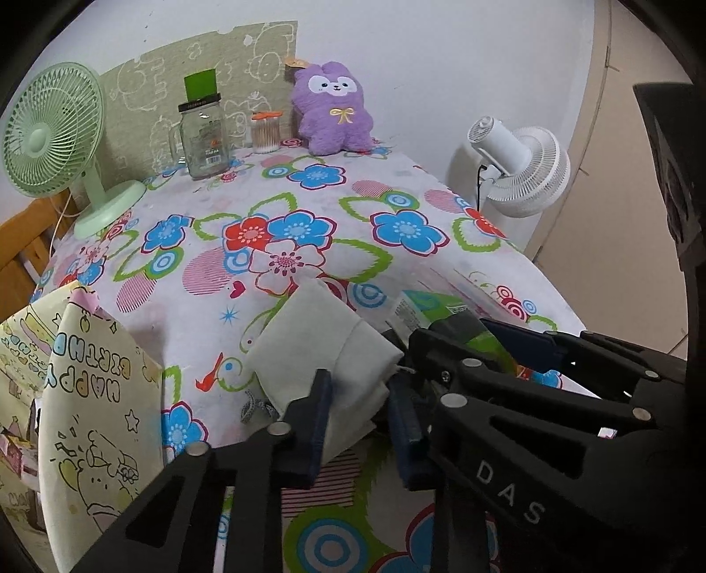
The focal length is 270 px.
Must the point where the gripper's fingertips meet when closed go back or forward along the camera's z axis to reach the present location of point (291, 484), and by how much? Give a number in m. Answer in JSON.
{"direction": "back", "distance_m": 0.067}

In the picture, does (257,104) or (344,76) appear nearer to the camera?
(344,76)

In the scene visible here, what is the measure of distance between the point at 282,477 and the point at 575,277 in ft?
4.185

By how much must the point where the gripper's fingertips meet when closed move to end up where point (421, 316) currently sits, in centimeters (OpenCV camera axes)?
(3.3, -3.1, 0.3)

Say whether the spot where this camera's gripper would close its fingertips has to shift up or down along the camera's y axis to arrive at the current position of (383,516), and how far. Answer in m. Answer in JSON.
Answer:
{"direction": "down", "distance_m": 0.078}

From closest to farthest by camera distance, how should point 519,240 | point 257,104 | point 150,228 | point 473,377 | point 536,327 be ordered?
1. point 473,377
2. point 536,327
3. point 150,228
4. point 257,104
5. point 519,240

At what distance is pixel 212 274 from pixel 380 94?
55.3 centimetres

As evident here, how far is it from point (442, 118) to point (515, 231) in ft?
2.302

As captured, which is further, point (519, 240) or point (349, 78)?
point (519, 240)

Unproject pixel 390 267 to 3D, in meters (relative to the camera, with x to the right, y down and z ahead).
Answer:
(0.030, -0.036, 0.234)

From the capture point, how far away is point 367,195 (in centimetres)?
31.7

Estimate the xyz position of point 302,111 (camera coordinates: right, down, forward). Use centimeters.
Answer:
(-9.4, -35.3, 38.6)

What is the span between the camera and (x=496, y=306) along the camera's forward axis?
0.210m

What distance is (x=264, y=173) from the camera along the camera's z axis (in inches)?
14.20

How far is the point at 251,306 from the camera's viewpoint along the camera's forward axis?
201 millimetres

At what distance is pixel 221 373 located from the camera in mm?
164

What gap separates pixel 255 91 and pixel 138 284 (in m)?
0.441

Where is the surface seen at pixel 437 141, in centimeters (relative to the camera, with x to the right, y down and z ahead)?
(22.5, -45.7, 61.6)

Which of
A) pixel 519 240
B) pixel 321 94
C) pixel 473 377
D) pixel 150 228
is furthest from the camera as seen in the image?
pixel 519 240

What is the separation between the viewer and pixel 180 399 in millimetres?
148

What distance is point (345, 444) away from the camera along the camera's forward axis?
122mm

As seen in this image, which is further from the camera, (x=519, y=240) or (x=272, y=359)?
(x=519, y=240)

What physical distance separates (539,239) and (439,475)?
132.9 cm

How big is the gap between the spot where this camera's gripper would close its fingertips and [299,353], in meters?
0.030

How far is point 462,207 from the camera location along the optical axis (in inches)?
12.51

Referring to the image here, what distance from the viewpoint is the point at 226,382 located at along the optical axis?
0.526 ft

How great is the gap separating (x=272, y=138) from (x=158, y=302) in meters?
0.379
